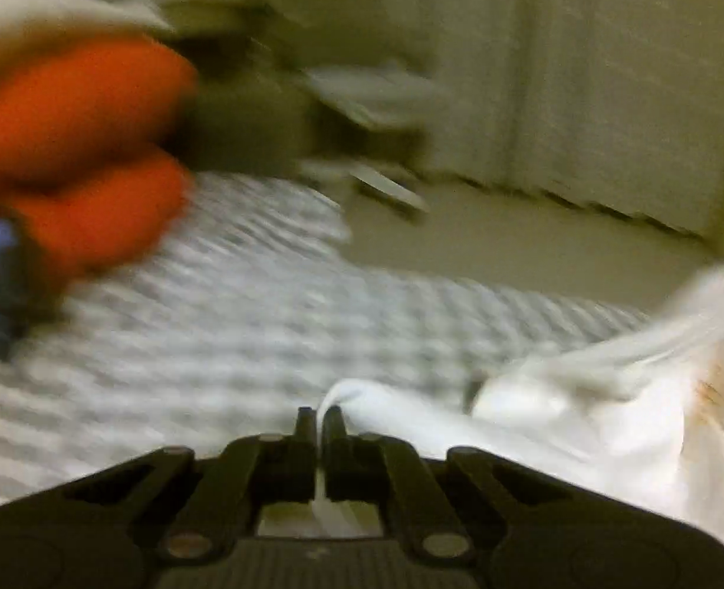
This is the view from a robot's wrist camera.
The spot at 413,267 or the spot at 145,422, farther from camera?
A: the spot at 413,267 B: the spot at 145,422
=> A
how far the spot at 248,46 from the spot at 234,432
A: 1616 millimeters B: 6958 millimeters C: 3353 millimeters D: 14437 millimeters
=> A
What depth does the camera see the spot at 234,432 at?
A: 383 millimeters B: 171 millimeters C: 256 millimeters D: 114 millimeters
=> C
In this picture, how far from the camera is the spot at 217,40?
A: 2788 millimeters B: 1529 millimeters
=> B
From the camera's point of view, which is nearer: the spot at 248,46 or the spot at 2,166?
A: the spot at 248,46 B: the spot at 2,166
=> B
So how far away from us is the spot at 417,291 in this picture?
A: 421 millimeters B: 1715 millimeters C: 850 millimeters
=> A
